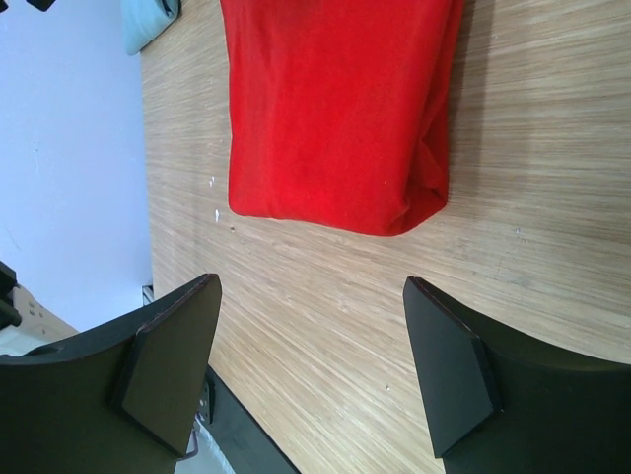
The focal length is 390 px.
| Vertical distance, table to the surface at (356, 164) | 5 centimetres |
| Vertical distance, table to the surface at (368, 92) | 4 centimetres |
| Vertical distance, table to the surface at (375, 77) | 4 centimetres |
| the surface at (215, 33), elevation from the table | 0 centimetres |
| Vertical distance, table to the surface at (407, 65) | 4 centimetres |
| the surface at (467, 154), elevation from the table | 0 centimetres |
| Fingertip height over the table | 10 centimetres |
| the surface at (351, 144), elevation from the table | 4 centimetres |
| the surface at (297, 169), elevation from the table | 5 centimetres |
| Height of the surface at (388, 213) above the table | 5 centimetres |
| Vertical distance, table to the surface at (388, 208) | 5 centimetres |
